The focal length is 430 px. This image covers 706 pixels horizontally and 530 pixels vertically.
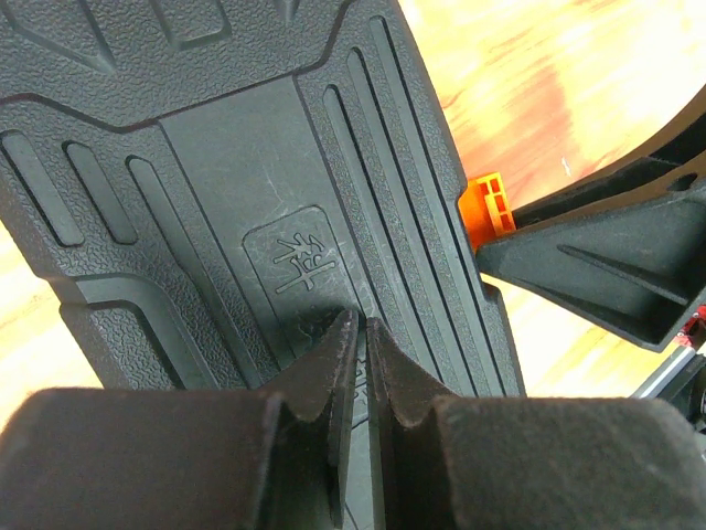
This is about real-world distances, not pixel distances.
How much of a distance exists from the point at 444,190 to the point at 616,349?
21.8 centimetres

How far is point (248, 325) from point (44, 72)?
83 millimetres

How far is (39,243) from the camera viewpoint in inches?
4.24

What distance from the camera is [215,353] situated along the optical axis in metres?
0.129

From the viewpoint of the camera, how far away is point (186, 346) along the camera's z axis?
12.5cm

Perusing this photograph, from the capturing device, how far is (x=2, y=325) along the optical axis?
5.86 inches

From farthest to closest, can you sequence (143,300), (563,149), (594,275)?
1. (563,149)
2. (594,275)
3. (143,300)

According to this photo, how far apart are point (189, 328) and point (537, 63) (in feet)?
0.767

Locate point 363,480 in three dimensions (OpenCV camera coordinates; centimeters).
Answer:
(0.1, 7.7, 15.6)

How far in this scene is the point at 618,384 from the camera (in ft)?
0.990

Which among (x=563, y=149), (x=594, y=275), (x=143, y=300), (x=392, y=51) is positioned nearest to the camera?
(x=143, y=300)

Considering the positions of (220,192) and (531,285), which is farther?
(531,285)

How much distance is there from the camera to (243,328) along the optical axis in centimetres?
13.2

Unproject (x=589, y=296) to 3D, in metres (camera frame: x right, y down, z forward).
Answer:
(0.095, 0.011, 0.177)

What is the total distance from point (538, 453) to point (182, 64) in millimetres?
126

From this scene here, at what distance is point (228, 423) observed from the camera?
33 mm

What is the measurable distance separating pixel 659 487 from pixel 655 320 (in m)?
0.171

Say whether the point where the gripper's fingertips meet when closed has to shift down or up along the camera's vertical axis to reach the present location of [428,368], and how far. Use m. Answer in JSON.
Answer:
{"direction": "down", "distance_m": 0.019}

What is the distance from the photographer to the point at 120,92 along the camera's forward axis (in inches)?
4.40

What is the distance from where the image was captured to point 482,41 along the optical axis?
0.228 m

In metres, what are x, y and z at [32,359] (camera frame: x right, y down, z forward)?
(-0.118, 0.033, 0.153)

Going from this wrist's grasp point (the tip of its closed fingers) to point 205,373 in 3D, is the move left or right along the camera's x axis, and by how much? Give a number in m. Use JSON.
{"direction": "left", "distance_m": 0.045}

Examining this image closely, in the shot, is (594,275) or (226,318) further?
(594,275)

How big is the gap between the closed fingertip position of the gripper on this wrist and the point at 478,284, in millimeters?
54

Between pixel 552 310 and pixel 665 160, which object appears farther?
pixel 552 310

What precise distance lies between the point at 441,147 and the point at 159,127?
9.4cm

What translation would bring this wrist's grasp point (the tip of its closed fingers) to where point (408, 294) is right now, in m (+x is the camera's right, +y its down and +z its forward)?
(0.018, -0.009, 0.008)
